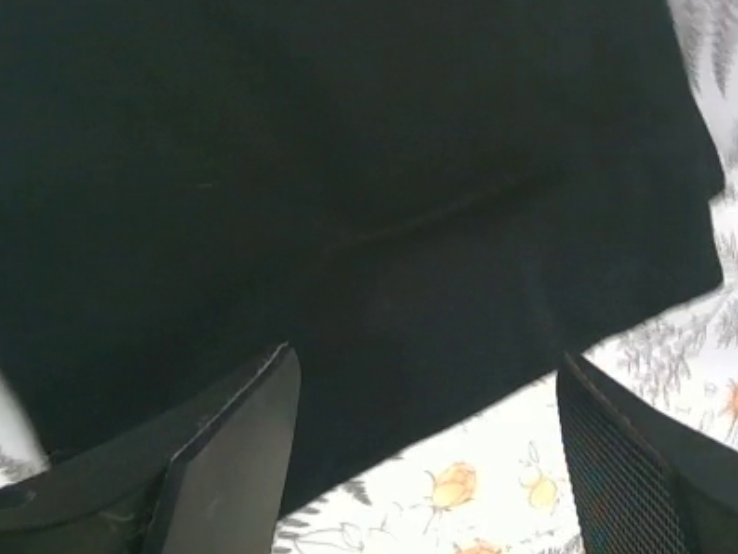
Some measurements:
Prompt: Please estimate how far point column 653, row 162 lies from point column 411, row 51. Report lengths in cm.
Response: 10.6 centimetres

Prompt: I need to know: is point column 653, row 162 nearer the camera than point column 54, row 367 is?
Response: no

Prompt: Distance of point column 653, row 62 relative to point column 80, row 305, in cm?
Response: 21.2 centimetres

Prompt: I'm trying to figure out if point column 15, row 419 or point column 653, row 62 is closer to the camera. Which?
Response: point column 15, row 419

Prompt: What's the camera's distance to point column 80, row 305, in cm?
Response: 21.8 centimetres

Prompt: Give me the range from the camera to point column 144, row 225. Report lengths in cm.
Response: 21.6 centimetres

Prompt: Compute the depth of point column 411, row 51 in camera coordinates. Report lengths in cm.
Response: 23.0 centimetres

